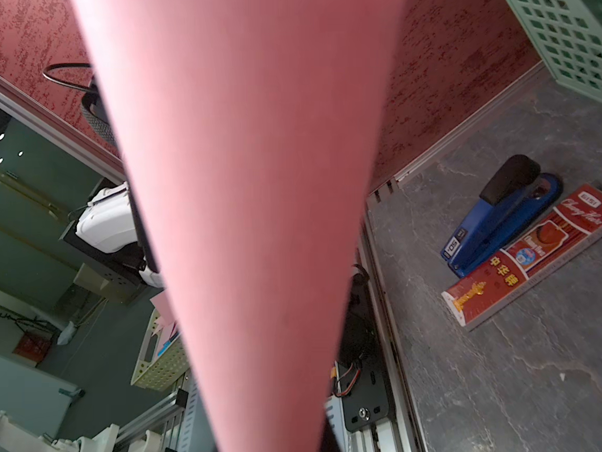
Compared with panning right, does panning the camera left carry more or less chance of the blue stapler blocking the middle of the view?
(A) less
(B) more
(A) less
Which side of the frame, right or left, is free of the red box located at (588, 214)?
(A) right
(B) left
(B) left
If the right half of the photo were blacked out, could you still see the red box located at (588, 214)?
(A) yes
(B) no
(B) no
